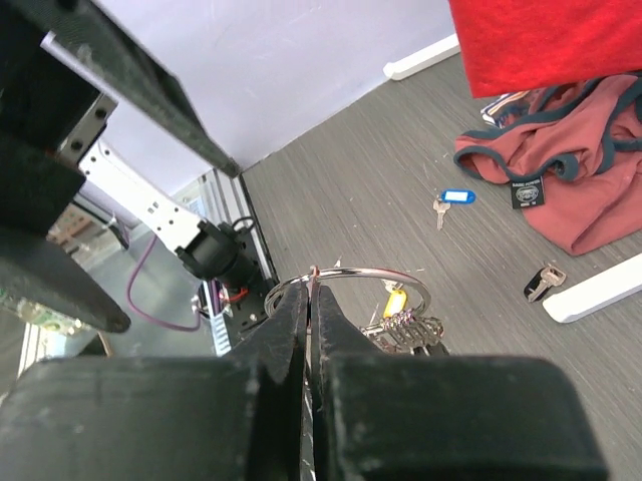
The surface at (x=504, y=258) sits 0.51 m from the camera.
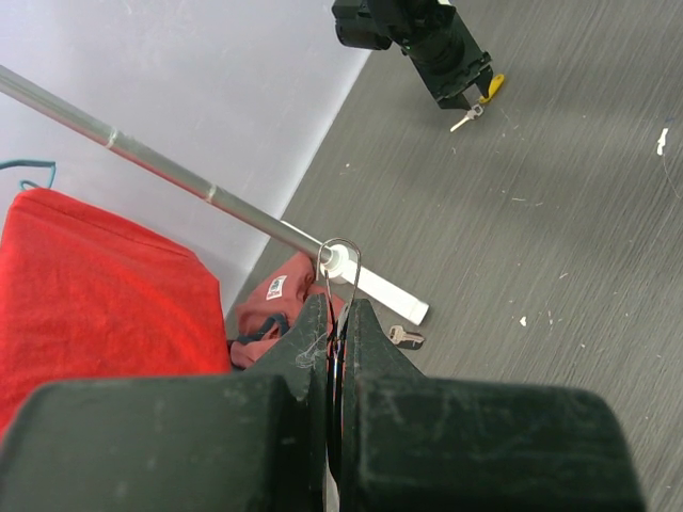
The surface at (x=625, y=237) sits 0.42 m from the camera.
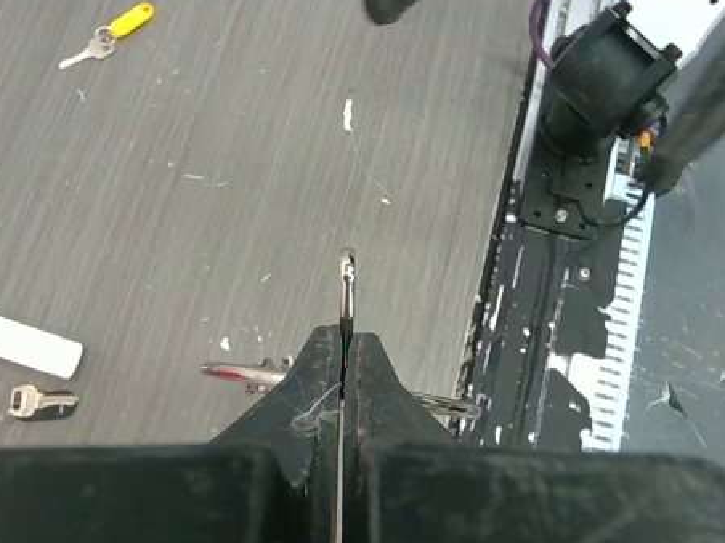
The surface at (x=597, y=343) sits 0.53 m from the camera.
